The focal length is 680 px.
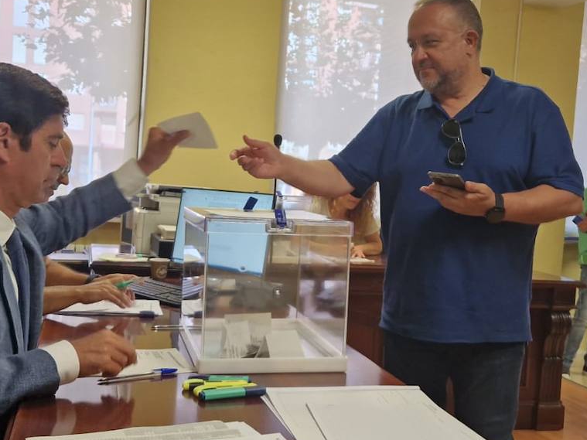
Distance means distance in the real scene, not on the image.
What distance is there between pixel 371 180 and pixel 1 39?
3142mm

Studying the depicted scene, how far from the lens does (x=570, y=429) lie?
12.3 feet

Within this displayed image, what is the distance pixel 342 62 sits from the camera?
190 inches

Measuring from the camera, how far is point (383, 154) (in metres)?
1.91

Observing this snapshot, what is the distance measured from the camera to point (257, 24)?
4.53 metres

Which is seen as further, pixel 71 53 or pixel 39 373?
pixel 71 53

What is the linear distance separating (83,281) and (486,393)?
118cm

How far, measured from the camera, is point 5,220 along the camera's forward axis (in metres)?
1.16

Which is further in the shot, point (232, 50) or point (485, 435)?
point (232, 50)

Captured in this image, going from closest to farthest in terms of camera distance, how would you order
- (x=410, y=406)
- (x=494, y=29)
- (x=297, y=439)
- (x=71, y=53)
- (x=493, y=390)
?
(x=297, y=439) → (x=410, y=406) → (x=493, y=390) → (x=71, y=53) → (x=494, y=29)

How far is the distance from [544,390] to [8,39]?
12.2 ft

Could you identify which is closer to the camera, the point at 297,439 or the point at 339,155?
the point at 297,439

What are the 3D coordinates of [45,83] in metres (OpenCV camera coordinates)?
(-0.45, -0.25, 1.19)

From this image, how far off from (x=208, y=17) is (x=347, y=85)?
110 centimetres

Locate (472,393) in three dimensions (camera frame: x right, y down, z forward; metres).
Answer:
(0.43, 0.42, 1.68)

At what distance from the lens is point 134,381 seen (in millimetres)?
1248

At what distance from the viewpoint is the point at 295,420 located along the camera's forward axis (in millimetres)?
1096

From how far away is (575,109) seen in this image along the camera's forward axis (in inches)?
205

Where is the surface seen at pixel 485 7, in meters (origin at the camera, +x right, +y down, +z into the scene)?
(1.39, -1.55, 4.98)

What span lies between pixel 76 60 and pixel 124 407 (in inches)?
142

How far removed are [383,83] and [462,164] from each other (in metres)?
3.32

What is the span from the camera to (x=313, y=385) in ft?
4.30

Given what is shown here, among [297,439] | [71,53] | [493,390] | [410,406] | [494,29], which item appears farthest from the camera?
[494,29]
